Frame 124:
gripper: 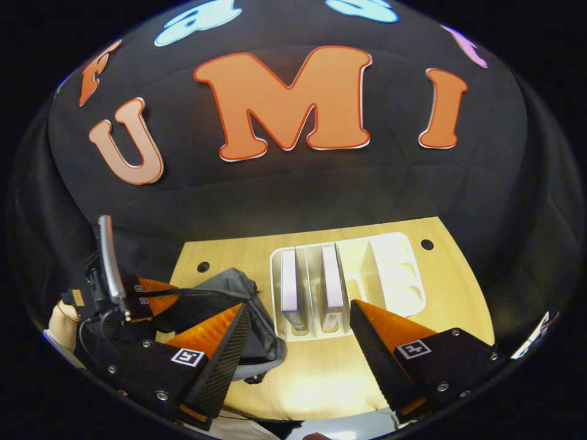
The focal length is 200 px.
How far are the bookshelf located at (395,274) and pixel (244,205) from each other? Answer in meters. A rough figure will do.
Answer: 0.47
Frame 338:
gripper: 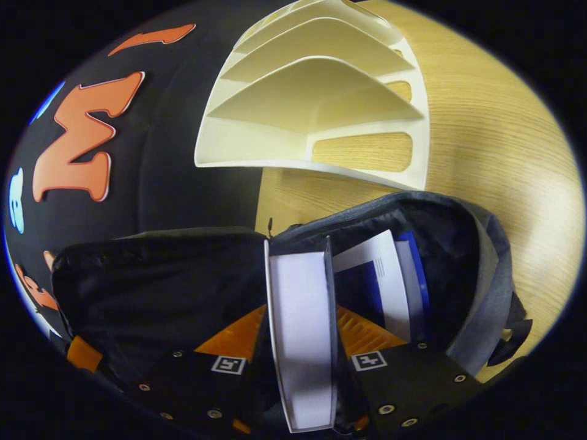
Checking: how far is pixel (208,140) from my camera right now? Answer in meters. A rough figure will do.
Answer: 0.23
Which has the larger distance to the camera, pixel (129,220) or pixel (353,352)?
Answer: pixel (129,220)
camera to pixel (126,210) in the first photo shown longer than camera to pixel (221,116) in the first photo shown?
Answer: yep
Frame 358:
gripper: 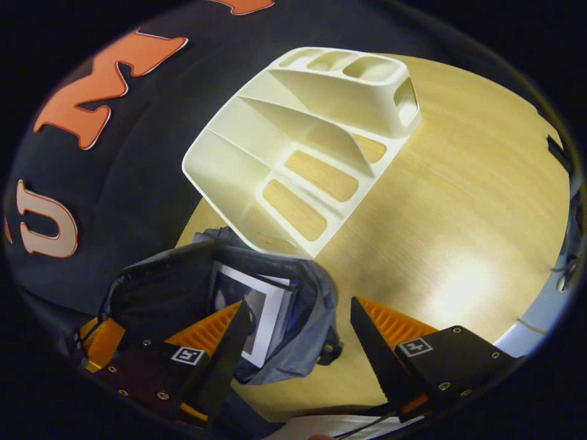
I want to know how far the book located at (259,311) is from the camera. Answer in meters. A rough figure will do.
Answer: 0.27
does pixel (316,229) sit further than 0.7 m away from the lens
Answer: nope
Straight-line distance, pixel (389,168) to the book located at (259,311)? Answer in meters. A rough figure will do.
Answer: 0.32
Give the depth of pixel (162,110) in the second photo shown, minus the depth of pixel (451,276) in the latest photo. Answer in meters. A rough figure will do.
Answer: 0.11
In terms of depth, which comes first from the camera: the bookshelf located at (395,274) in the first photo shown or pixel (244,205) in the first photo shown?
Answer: bookshelf located at (395,274) in the first photo shown
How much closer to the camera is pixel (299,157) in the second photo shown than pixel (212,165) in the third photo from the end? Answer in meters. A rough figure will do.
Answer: 0.12
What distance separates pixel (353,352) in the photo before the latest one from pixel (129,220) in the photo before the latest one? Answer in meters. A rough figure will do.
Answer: 0.48
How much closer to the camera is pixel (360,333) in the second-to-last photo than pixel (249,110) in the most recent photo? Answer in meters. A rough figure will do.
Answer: 0.20
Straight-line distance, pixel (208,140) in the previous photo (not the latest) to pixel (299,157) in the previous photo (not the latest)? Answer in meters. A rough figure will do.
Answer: 0.16
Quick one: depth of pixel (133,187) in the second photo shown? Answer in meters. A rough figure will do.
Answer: 0.32
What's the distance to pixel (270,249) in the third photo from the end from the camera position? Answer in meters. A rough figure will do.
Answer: 0.70
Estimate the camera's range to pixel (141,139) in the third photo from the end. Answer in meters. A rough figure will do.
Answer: 0.33
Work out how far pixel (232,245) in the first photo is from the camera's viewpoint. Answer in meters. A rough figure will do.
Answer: 0.74
